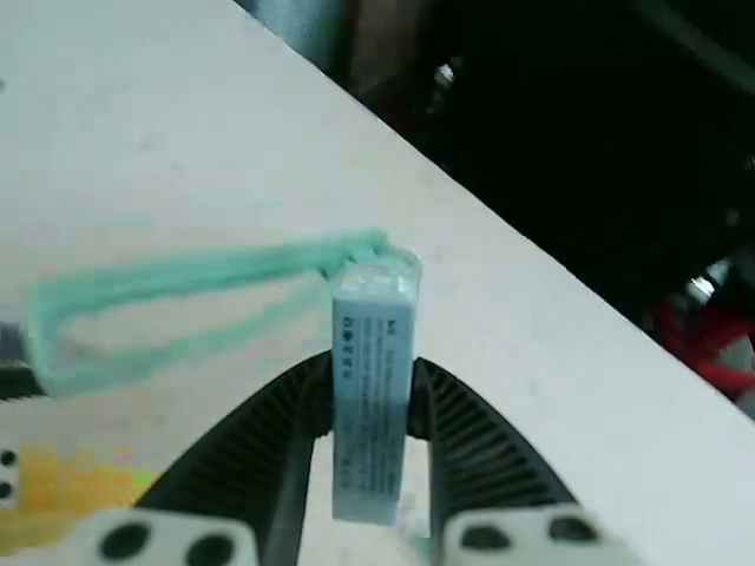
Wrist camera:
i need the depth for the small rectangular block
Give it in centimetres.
About 12.0 cm.
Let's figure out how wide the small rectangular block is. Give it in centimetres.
About 1.8 cm.
